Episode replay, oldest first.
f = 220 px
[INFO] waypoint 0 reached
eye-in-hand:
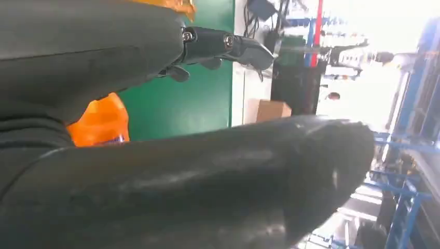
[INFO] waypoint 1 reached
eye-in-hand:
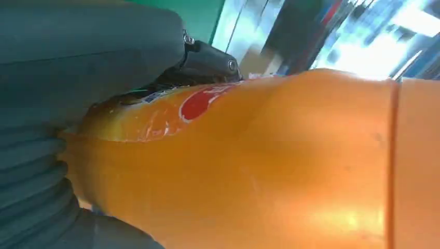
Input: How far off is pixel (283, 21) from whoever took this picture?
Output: 1.71 m
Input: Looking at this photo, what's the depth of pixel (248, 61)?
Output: 1.07 m
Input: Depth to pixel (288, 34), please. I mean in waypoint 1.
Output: 1.74 m
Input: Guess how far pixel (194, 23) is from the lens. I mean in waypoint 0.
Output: 0.54 m
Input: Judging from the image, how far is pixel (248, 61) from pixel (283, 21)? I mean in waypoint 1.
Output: 0.87 m
